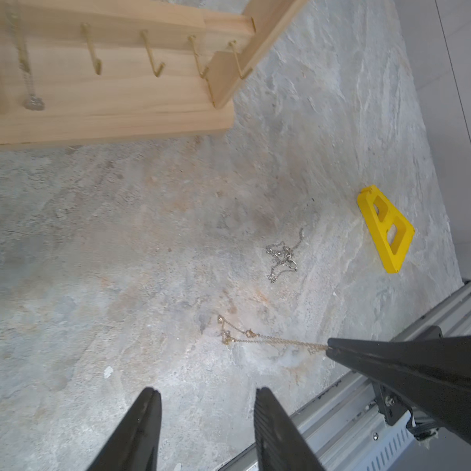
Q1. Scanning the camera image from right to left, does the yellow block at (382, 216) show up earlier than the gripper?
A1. yes

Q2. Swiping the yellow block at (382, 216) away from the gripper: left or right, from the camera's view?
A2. right

